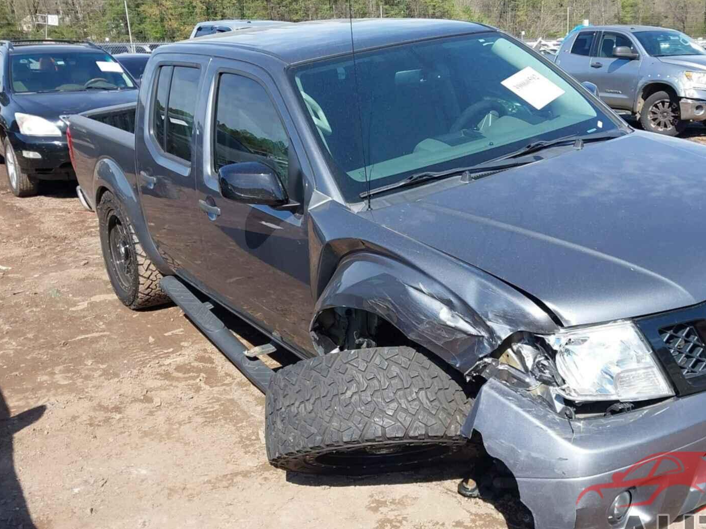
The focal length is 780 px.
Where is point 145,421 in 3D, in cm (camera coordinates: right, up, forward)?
(-110, -83, 414)

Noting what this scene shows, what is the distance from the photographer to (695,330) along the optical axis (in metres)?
2.27

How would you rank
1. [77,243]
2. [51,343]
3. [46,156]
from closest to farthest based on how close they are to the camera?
[51,343]
[77,243]
[46,156]

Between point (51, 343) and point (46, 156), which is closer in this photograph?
point (51, 343)

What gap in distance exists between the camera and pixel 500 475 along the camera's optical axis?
3.19 m

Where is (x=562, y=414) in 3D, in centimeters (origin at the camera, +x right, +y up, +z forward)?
(59, -43, 219)

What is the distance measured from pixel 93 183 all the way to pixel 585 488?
15.0ft

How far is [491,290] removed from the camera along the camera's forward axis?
7.61 ft

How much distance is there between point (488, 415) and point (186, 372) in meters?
2.80

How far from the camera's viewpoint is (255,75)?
139 inches

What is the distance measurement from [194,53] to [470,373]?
2.64 metres

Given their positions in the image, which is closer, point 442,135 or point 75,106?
point 442,135

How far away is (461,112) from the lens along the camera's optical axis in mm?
3509

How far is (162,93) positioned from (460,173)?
2.12 m

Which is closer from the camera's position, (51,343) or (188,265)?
(188,265)

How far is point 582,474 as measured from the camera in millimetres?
2104

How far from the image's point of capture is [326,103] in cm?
332

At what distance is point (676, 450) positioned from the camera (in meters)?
2.18

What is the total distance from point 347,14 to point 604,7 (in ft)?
228

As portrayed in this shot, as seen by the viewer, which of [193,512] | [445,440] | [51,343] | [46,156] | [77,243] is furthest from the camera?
[46,156]

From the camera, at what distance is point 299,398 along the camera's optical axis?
109 inches

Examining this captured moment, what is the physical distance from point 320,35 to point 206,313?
1647mm

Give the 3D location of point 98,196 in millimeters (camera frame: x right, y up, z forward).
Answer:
(-1847, 497, 5695)
